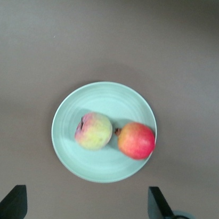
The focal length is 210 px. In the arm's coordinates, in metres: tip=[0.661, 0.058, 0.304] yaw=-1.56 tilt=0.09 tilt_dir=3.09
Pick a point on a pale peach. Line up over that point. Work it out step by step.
Pale peach: pixel (94, 131)
Going straight down, the gripper lands at: (96, 122)
Gap right in the picture ≈ -0.005 m
Gap up in the picture ≈ -0.016 m
Picture right, in the arm's axes = (cos(yaw), sin(yaw)) = (cos(-1.56), sin(-1.56)) = (0.011, -1.000)
Picture up, in the arm's axes = (-sin(yaw), cos(yaw)) = (1.000, 0.011)
Move = gap right × picture right + gap up × picture up = -0.005 × (0.011, -1.000) + (-0.016) × (1.000, 0.011) = (-0.016, 0.005) m
Goal = tip + move = (0.661, 0.058) + (-0.016, 0.005) = (0.645, 0.063) m
Length of the move = √((-0.016)² + 0.005²) = 0.017 m
Lined up to begin with (within 0.02 m)? 0.017 < 0.02, so yes
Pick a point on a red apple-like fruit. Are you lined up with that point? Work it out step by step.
Red apple-like fruit: pixel (136, 139)
Going straight down, the gripper lands at: (96, 122)
Gap right in the picture ≈ 0.078 m
Gap up in the picture ≈ -0.038 m
Picture right, in the arm's axes = (cos(yaw), sin(yaw)) = (cos(-1.56), sin(-1.56)) = (0.011, -1.000)
Picture up, in the arm's axes = (-sin(yaw), cos(yaw)) = (1.000, 0.011)
Move = gap right × picture right + gap up × picture up = 0.078 × (0.011, -1.000) + (-0.038) × (1.000, 0.011) = (-0.037, -0.078) m
Goal = tip + move = (0.661, 0.058) + (-0.037, -0.078) = (0.624, -0.020) m
Length of the move = √((-0.037)² + (-0.078)²) = 0.086 m
Lined up (within 0.02 m)? 0.086 ≥ 0.02, so no
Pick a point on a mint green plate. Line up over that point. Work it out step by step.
Mint green plate: pixel (102, 168)
Going straight down, the gripper lands at: (96, 122)
Gap right in the picture ≈ 0.008 m
Gap up in the picture ≈ -0.122 m
Picture right, in the arm's axes = (cos(yaw), sin(yaw)) = (cos(-1.56), sin(-1.56)) = (0.011, -1.000)
Picture up, in the arm's axes = (-sin(yaw), cos(yaw)) = (1.000, 0.011)
Move = gap right × picture right + gap up × picture up = 0.008 × (0.011, -1.000) + (-0.122) × (1.000, 0.011) = (-0.122, -0.009) m
Goal = tip + move = (0.661, 0.058) + (-0.122, -0.009) = (0.539, 0.049) m
Length of the move = √((-0.122)² + (-0.009)²) = 0.122 m
Lined up to begin with (within 0.02 m)? 0.122 ≥ 0.02, so no
